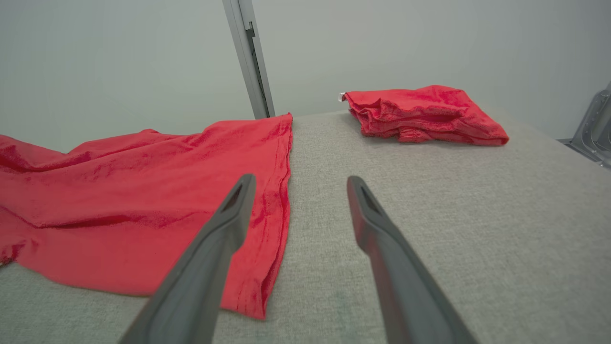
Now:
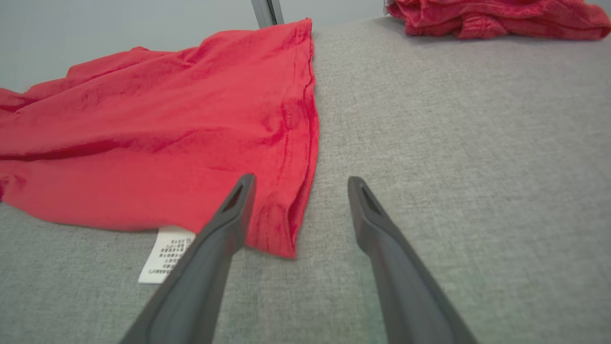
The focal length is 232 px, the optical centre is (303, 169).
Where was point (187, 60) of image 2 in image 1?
[190, 144]
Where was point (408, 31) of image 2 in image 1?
[363, 133]
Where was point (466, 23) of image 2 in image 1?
[402, 133]
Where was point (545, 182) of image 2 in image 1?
[441, 263]
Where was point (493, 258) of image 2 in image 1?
hidden
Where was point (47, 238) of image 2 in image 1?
[60, 299]
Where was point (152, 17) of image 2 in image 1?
[158, 89]
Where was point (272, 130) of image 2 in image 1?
[255, 214]
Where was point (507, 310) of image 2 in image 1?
out of view
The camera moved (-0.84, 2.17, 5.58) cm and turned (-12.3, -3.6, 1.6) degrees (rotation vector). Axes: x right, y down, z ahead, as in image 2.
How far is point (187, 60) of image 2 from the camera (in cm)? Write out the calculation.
Match in image 1: (190, 144)
Lens distortion: small
With the camera's turn undone = (190, 144) rotated by (12.3, 3.6, -1.6) degrees = (202, 96)
Parallax in y = 96 - 60 = 36 px
Pixels from centre = 96 - 169 = -73 px
Depth = (focal length * move down - pixels from centre * move ahead) / parallax = (232 * 2.17 - (-73) * 5.58) / 36 = (503.44 - (-407.34)) / 36 = 910.78 / 36 = 25.3 cm
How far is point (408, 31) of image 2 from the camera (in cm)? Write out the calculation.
Match in image 1: (363, 133)
Lens distortion: small
With the camera's turn undone = (363, 133) rotated by (12.3, 3.6, -1.6) degrees = (381, 76)
Parallax in y = 76 - 31 = 45 px
Pixels from centre = 76 - 169 = -93 px
Depth = (focal length * move down - pixels from centre * move ahead) / parallax = (232 * 2.17 - (-93) * 5.58) / 45 = (503.44 - (-518.94)) / 45 = 1022.38 / 45 = 22.7 cm
